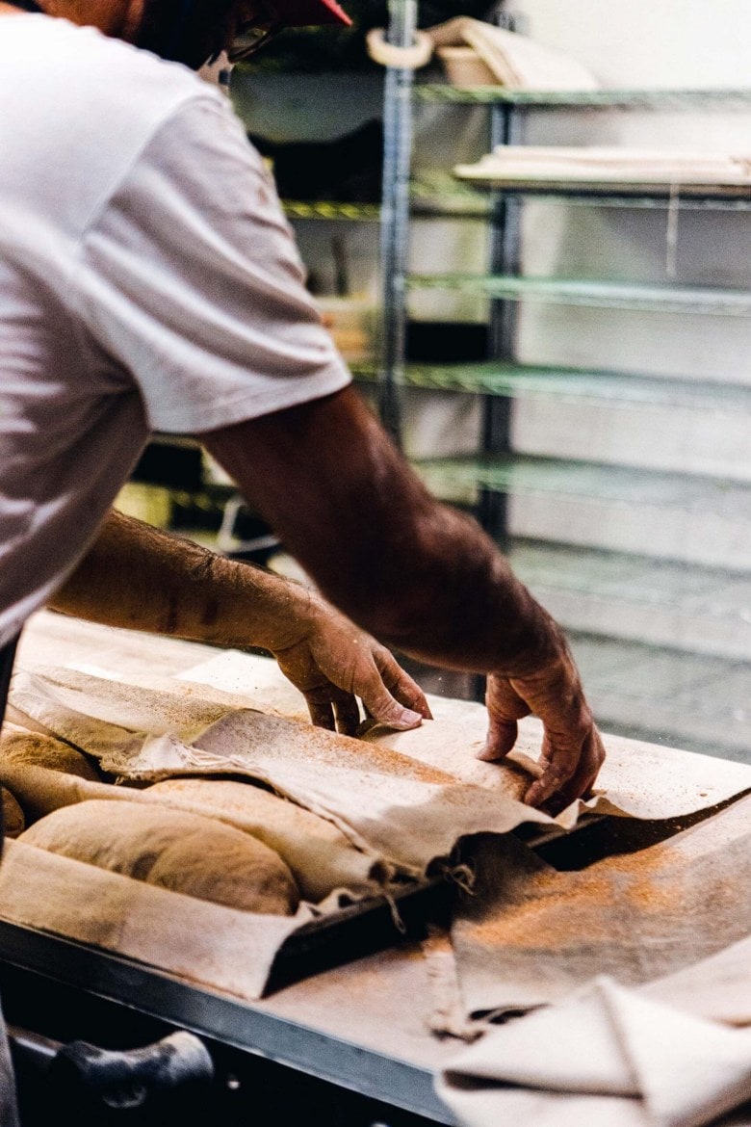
What is the Euclidean distance between the baking tray at 361,930 and the round dough loaf at 171,853?
That's roughly 0.18 m.

If you measured straight from the surface at 504,900 to the t-shirt sleeve at 201,282 with a ruler, what would you get?
It's about 0.64 m.

I'd like the distance from the camera to the t-shirt sleeve at 201,282.
It's roughly 1.63 m from the lens.

How far apart are the surface at 89,894 and the surface at 334,895 in real space, point to point?
Roughly 0.22 m.

From this vantage point, how far off is the surface at 89,894?
1.87 m, roughly.

Would you say the round dough loaf at 171,853 sits under 1 m away from the camera?
no

How far from the camera would you say the baking tray is?
Roughly 1.85 m.

What distance is the surface at 504,900 from the camera at?
Roughly 1.92 m from the viewpoint.

